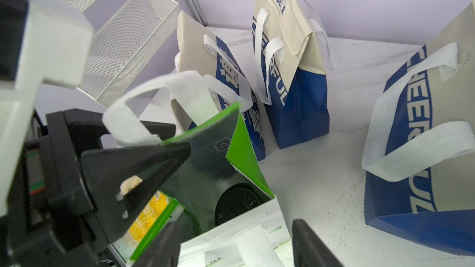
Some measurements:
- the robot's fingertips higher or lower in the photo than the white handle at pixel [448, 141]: lower
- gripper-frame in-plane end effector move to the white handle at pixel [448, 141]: right: 17.5 centimetres and up: 0.4 centimetres
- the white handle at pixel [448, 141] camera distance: 15.6 centimetres
